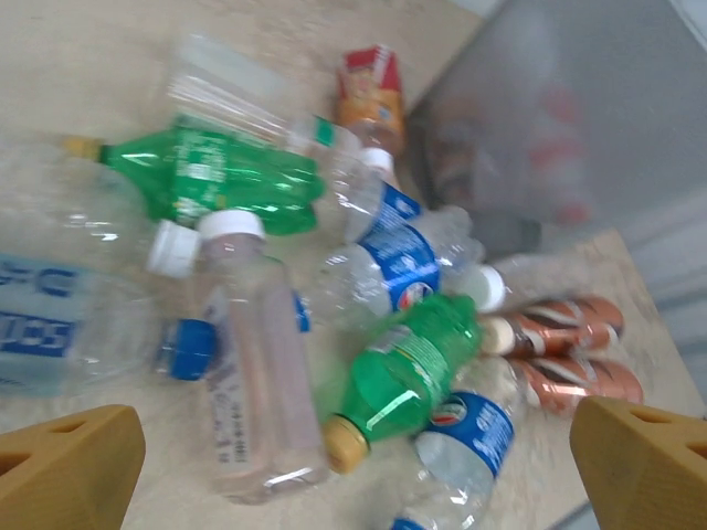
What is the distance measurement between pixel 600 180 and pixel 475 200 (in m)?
0.096

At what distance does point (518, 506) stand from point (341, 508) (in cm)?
16.6

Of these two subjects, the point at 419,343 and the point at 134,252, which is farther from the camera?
the point at 419,343

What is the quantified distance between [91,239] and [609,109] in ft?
1.031

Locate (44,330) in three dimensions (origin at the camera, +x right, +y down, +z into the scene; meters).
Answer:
(-0.127, 0.029, 0.178)

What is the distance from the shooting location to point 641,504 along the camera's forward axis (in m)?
0.070

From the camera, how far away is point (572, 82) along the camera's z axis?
0.280 meters

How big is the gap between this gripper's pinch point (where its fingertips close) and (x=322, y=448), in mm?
133

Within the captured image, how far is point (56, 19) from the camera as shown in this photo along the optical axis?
30.4cm

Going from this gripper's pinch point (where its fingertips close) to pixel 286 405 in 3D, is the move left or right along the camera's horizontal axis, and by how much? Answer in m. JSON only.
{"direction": "left", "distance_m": 0.031}

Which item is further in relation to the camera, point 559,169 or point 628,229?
point 628,229

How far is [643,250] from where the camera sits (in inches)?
28.11

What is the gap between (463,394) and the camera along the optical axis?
0.306 m

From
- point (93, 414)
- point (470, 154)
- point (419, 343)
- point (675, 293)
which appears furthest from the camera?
point (675, 293)

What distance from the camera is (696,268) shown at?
656 millimetres

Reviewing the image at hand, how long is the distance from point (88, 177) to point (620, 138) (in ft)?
1.050

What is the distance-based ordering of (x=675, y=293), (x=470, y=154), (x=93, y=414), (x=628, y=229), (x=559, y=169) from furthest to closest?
1. (x=628, y=229)
2. (x=675, y=293)
3. (x=470, y=154)
4. (x=559, y=169)
5. (x=93, y=414)

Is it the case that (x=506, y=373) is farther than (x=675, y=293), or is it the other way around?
(x=675, y=293)

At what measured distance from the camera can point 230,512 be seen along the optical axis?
236mm

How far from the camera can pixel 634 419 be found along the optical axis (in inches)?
2.99

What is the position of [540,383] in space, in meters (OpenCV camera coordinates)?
(0.164, 0.104, 0.365)

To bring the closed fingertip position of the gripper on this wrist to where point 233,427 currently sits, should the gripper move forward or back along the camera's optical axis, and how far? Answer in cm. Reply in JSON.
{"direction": "forward", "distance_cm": 12.0}

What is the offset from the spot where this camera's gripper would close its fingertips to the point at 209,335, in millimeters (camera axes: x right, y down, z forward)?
(-75, 4, 134)

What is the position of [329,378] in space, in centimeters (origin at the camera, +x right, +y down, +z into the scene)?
(-1.4, 8.2, 30.3)

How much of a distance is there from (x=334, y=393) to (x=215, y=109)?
20.7 centimetres

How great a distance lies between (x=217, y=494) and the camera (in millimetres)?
237

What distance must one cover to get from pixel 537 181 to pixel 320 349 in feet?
0.689
